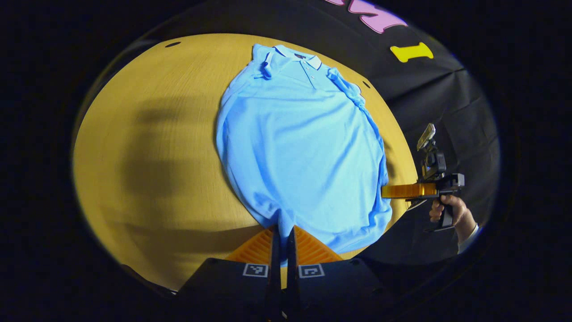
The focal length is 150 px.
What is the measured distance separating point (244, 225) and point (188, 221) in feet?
0.190

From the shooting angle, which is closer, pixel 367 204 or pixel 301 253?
pixel 301 253

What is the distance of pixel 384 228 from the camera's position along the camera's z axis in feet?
0.676

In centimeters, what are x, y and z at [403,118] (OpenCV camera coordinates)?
(76.0, -34.6, 68.7)

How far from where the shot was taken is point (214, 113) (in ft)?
0.496

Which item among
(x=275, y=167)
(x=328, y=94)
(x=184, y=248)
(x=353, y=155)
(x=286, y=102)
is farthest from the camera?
(x=328, y=94)

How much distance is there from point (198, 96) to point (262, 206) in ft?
0.589

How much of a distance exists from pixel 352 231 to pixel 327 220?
5.8cm

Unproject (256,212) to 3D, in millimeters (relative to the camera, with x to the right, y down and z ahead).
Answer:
(-34, 56, 138)

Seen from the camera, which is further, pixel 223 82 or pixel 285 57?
pixel 285 57

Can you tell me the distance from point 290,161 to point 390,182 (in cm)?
30.0

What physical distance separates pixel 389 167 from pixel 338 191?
9.45 inches

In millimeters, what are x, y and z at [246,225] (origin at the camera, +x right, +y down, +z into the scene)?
(-43, 71, 131)

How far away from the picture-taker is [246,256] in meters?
0.078

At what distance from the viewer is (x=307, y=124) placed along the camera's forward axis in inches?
8.48

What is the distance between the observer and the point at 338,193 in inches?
7.84

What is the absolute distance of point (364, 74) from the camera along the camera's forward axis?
61.8cm

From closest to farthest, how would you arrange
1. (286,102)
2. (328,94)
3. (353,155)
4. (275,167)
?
(275,167), (286,102), (353,155), (328,94)

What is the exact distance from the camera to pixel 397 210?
29.7 cm

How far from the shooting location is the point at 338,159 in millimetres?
222

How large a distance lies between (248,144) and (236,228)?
0.104 meters

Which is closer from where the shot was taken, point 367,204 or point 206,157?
point 206,157

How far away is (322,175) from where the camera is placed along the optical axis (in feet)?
0.643
